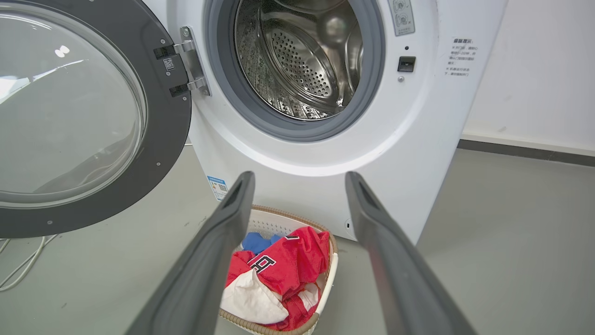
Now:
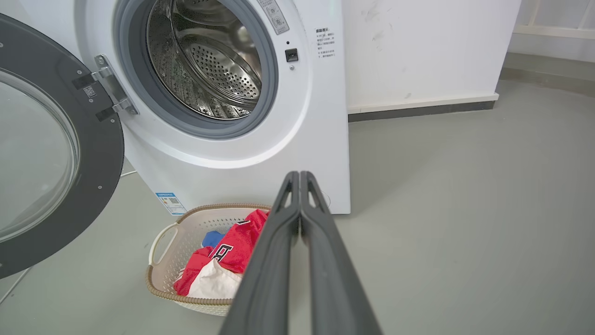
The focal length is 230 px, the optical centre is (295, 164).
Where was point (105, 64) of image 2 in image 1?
[189, 37]
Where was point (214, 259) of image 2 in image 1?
[254, 270]
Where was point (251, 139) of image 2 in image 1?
[322, 148]
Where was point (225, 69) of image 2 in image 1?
[301, 61]
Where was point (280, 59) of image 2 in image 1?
[389, 66]
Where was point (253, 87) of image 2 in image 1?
[326, 86]
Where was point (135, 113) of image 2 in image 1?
[208, 94]
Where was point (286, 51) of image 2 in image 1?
[401, 58]
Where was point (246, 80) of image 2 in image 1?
[321, 76]
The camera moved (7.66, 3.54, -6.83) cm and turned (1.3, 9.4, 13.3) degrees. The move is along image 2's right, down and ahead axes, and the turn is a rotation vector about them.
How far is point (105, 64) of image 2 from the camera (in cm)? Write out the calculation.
Same point in image 1: (189, 37)
Lens distortion: small
Corrected for the turn = (189, 37) rotated by (-1.3, -9.4, -13.3) degrees = (111, 65)
Shift in x = 111 - 105 = 6 px, too small to triangulate
Depth by eye: about 48.6 cm
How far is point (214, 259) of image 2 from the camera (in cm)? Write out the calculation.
Same point in image 1: (254, 270)
Lens distortion: small
Corrected for the turn = (254, 270) rotated by (-1.3, -9.4, -13.3) degrees = (241, 292)
Shift in y = 292 - 259 = 33 px
Pixels from centre = 292 - 164 = 128 px
Depth = (focal length * move down - pixels from centre * move ahead) / shift = (230 * 3.54 - 128 * (-6.83)) / 33 = (814.2 - (-874.24)) / 33 = 1688.44 / 33 = 51.2 cm
